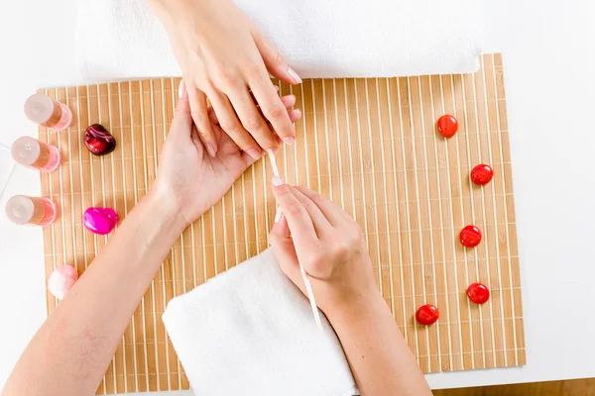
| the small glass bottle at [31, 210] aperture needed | 2.6cm. |
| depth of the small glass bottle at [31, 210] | 78.6cm. |
